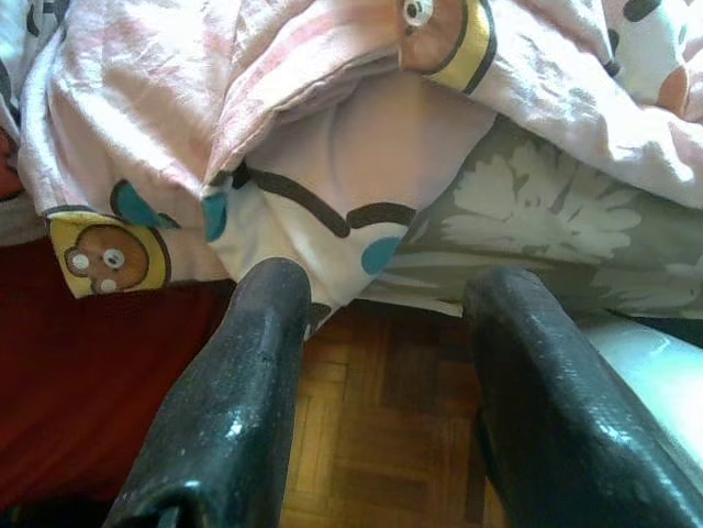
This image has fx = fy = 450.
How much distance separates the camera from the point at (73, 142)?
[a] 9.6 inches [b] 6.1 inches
[a] 9.6 inches
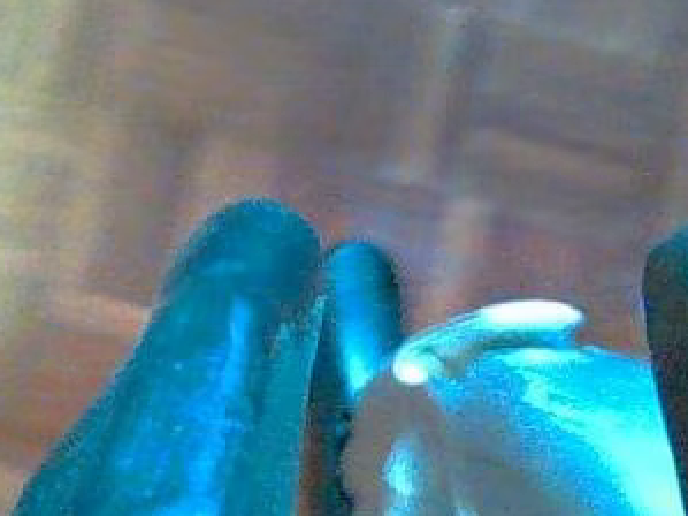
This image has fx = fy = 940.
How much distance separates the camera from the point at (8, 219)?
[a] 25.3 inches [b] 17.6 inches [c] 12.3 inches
[a] 25.3 inches
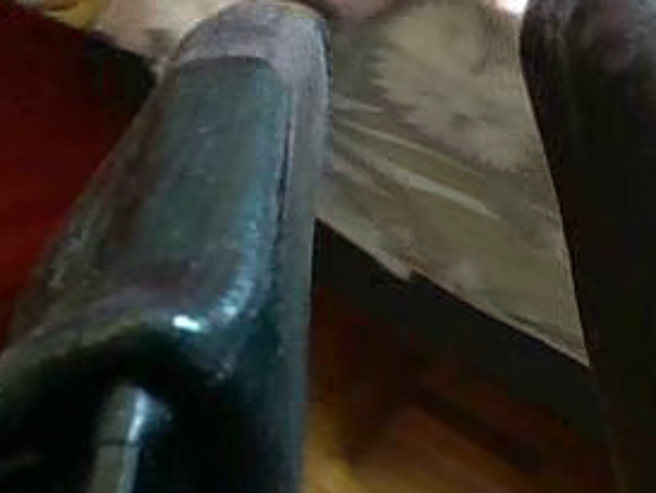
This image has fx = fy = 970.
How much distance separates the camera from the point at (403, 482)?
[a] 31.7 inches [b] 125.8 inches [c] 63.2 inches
[a] 31.7 inches
